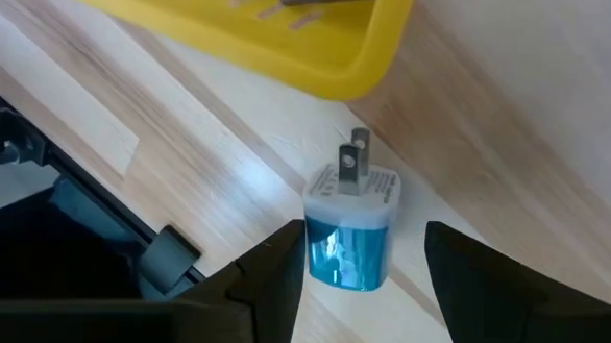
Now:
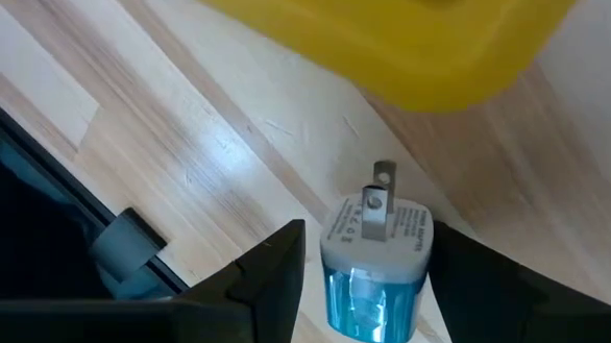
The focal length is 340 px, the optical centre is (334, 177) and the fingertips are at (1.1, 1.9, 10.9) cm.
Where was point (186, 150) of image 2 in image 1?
[211, 169]
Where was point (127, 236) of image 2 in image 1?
[167, 250]
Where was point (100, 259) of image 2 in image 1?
[145, 272]
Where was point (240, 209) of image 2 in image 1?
[262, 217]
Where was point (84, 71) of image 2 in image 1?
[127, 111]
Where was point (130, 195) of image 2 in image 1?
[168, 214]
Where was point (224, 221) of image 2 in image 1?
[251, 230]
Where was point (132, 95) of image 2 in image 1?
[165, 126]
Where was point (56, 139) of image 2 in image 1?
[106, 171]
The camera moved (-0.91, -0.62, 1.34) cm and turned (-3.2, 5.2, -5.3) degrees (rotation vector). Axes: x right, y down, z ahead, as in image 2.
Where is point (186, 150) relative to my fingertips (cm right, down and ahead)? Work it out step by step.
Match in image 1: (211, 169)
Lens distortion: small
Without the rotation = (211, 169) rotated by (3.2, -5.2, 5.3) degrees = (177, 136)
Parallax in y = 136 - 150 = -14 px
Pixels from centre = 136 - 177 = -41 px
Depth = (focal length × move down - pixels from centre × move ahead) / parallax = (340 × (-0.62) - (-41) × 1.34) / (-14) = (-210.8 - (-54.94)) / (-14) = -155.86 / (-14) = 11.1 cm
Right of the camera = (x - centre x) × depth / focal length = (186 - 334) × 11.1 / 340 = -4.8 cm
Down from the camera = (y - centre y) × depth / focal length = (150 - 177) × 11.1 / 340 = -0.9 cm
Offset = (right, down, depth) - fingertips = (-4.8, -0.9, 11.1) - (1.1, 1.9, 10.9) = (-5.9, -2.8, 0.2) cm
Would the fingertips close on that exact spot? no
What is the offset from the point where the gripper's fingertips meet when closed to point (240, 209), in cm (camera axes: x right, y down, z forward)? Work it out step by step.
Match in image 1: (262, 217)
Lens distortion: small
Without the rotation = (262, 217) rotated by (3.2, -5.2, 5.3) degrees = (227, 190)
Parallax in y = 190 - 209 = -19 px
Pixels from centre = 190 - 177 = 13 px
Depth = (focal length × move down - pixels from centre × move ahead) / parallax = (340 × (-0.62) - 13 × 1.34) / (-19) = (-210.8 - 17.42) / (-19) = -228.22 / (-19) = 12.0 cm
Right of the camera = (x - centre x) × depth / focal length = (240 - 334) × 12.0 / 340 = -3.3 cm
Down from the camera = (y - centre y) × depth / focal length = (209 - 177) × 12.0 / 340 = 1.1 cm
Offset = (right, down, depth) - fingertips = (-3.3, 1.1, 12.0) - (1.1, 1.9, 10.9) = (-4.4, -0.8, 1.1) cm
Would the fingertips close on that exact spot? maybe
